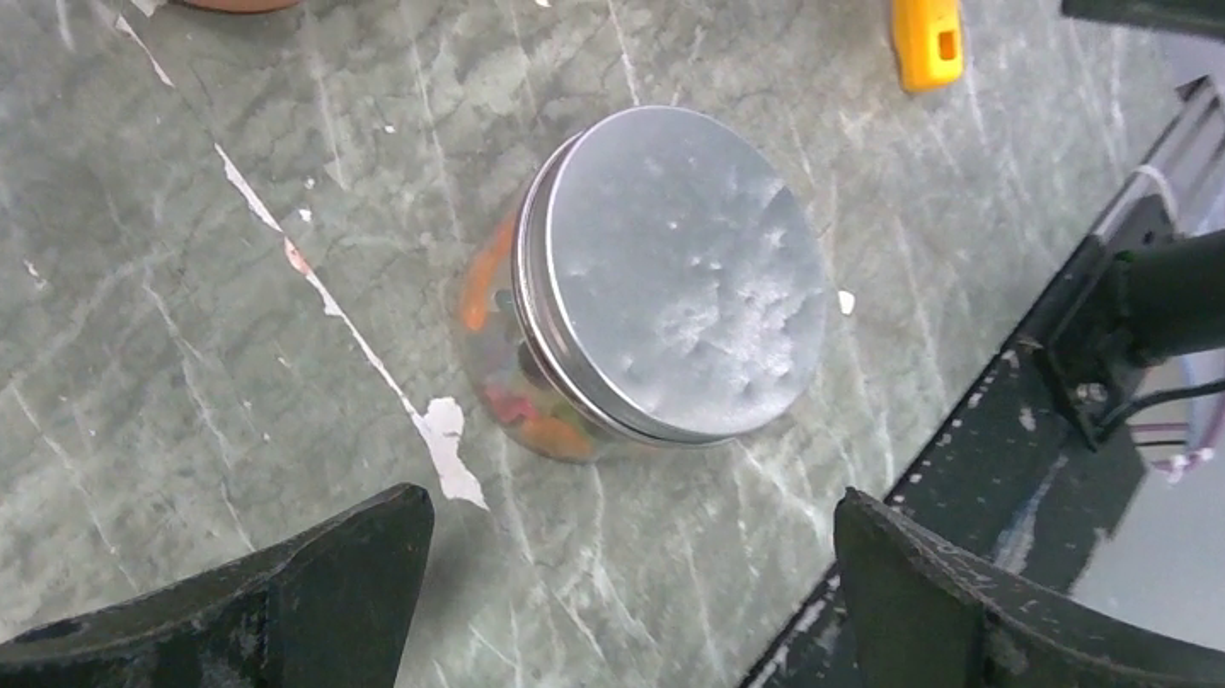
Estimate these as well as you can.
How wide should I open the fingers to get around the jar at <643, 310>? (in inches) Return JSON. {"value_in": 4.0}
